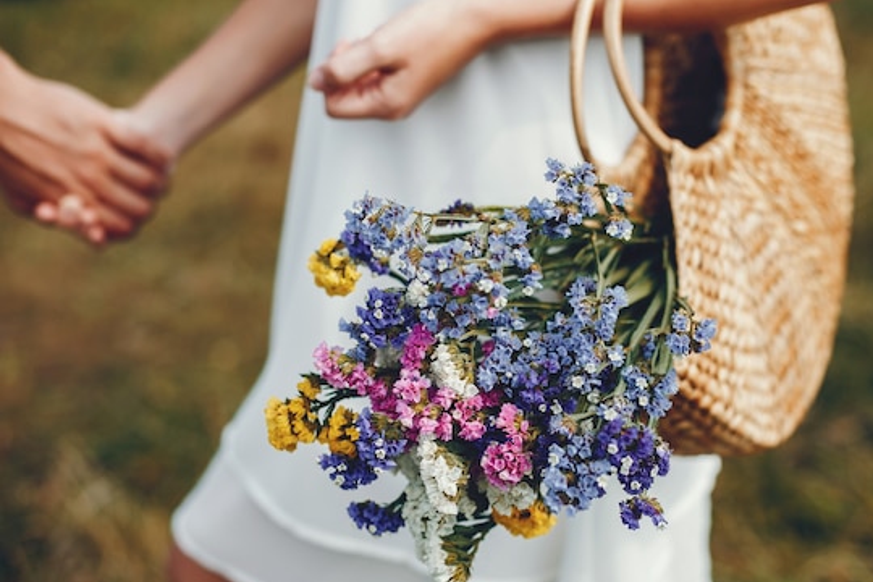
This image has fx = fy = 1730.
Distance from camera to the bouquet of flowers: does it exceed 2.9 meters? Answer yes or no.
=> no
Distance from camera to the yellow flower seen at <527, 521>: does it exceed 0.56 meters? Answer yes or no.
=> yes
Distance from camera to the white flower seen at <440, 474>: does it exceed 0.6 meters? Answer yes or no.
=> yes
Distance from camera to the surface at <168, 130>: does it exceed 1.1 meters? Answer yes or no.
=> yes
